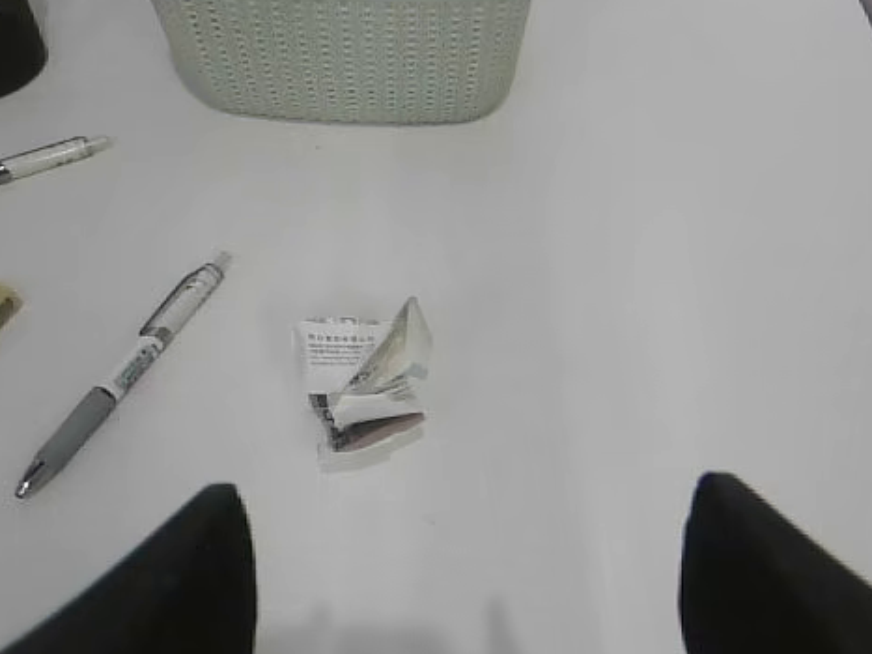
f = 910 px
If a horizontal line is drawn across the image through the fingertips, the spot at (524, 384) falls above it.
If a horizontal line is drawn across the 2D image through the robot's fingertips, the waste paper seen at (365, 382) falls above it.
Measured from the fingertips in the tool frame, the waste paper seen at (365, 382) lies 43 millimeters left, 100 millimeters down and 256 millimeters forward.
